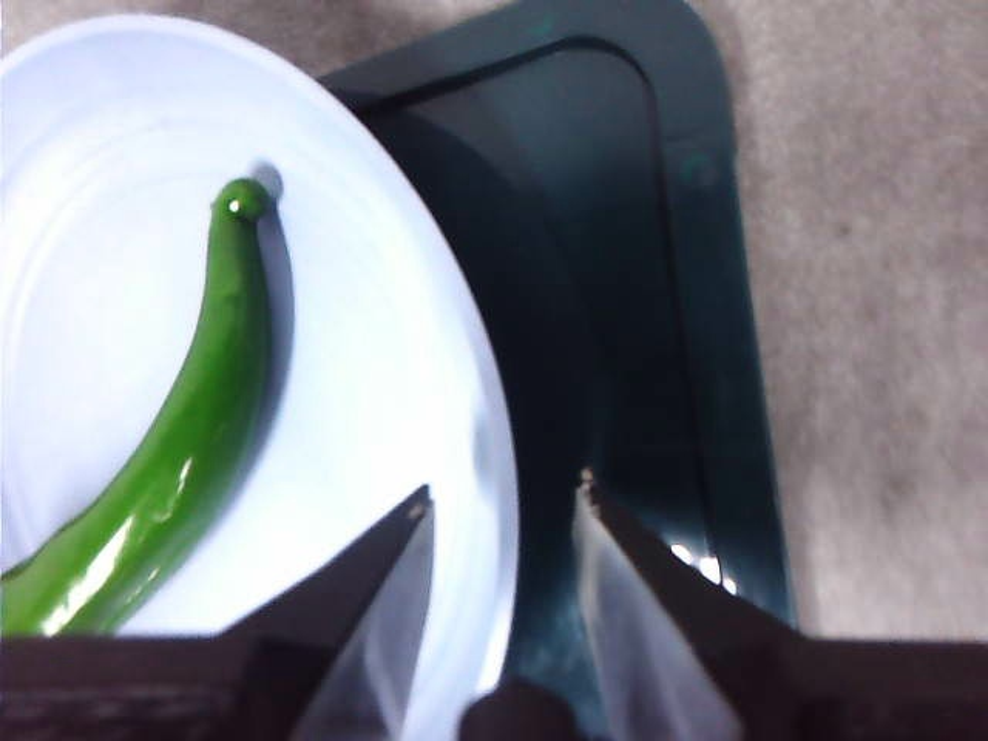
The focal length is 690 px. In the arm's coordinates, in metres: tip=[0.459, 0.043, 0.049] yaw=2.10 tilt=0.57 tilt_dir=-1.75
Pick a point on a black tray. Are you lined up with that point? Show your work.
Black tray: at (561, 135)
Going straight down, the gripper lands at: (513, 534)
Error right in the image ≈ 0.002 m
Error up in the image ≈ 0.075 m
Image right, in the arm's axes = (cos(yaw), sin(yaw)) = (cos(2.10), sin(2.10)) = (-0.505, 0.863)
Image up, in the arm's axes = (-sin(yaw), cos(yaw)) = (-0.863, -0.505)
Move = error right × image right + error up × image up = 0.002 × (-0.505, 0.863) + 0.075 × (-0.863, -0.505) = (-0.066, -0.036) m
New position = tip + move = (0.459, 0.043) + (-0.066, -0.036) = (0.393, 0.007) m
Length of the move = √((-0.066)² + (-0.036)²) = 0.075 m
Lined up (within 0.02 m)? 0.075 ≥ 0.02, so no
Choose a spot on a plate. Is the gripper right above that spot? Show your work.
Plate: at (135, 115)
Going straight down, the gripper lands at: (513, 534)
Error right in the image ≈ -0.105 m
Error up in the image ≈ 0.090 m
Image right, in the arm's axes = (cos(yaw), sin(yaw)) = (cos(2.10), sin(2.10)) = (-0.505, 0.863)
Image up, in the arm's axes = (-sin(yaw), cos(yaw)) = (-0.863, -0.505)
Move = error right × image right + error up × image up = -0.105 × (-0.505, 0.863) + 0.090 × (-0.863, -0.505) = (-0.025, -0.136) m
New position = tip + move = (0.459, 0.043) + (-0.025, -0.136) = (0.434, -0.093) m
Length of the move = √((-0.025)² + (-0.136)²) = 0.138 m
Lined up (within 0.02 m)? 0.138 ≥ 0.02, so no
